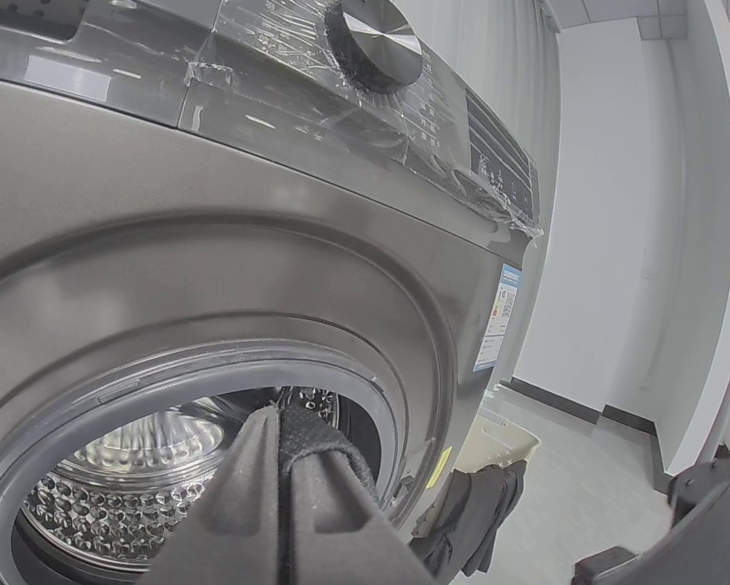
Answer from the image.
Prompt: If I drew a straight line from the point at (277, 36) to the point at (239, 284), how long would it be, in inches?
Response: 4.5

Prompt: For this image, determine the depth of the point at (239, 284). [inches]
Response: 5.7

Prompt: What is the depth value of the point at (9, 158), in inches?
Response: 2.3

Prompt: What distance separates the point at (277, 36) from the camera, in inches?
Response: 4.1

